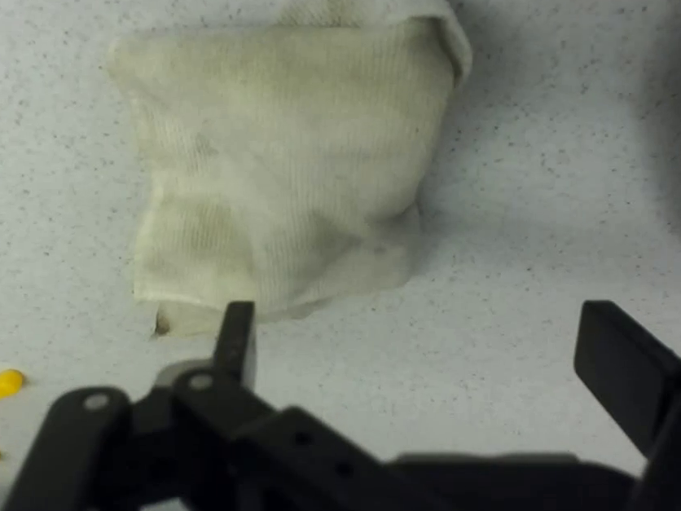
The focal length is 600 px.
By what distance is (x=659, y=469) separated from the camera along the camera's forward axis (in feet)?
0.290

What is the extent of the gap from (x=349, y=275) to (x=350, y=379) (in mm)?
118

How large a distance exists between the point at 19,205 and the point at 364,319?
0.183 m

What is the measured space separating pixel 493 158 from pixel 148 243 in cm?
15.5

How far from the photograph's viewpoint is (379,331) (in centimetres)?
33.8

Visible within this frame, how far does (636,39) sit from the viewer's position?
0.229m

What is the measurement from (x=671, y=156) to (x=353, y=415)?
0.236 meters

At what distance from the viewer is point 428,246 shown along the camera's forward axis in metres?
0.297

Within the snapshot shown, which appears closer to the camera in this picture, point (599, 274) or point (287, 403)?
point (599, 274)

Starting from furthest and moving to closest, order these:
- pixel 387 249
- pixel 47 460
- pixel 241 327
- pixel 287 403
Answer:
pixel 287 403
pixel 387 249
pixel 241 327
pixel 47 460

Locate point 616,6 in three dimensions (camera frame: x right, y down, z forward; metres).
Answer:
(0.098, -0.089, 0.220)

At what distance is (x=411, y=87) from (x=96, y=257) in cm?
17.9

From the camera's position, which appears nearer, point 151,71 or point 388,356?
point 151,71

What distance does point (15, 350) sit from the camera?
0.337m

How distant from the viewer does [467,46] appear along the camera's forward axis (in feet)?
0.685

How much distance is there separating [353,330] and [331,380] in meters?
0.048

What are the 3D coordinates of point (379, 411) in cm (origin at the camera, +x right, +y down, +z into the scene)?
(2.4, 10.2, 39.3)

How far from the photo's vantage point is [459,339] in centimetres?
34.6

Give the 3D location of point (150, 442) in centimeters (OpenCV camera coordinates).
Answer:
(-3.6, 3.5, 11.0)

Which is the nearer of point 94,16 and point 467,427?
point 94,16

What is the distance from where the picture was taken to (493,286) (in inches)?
12.48

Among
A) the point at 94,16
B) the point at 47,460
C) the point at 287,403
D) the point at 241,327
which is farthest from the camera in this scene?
the point at 287,403

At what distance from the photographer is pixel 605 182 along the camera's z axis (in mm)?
274
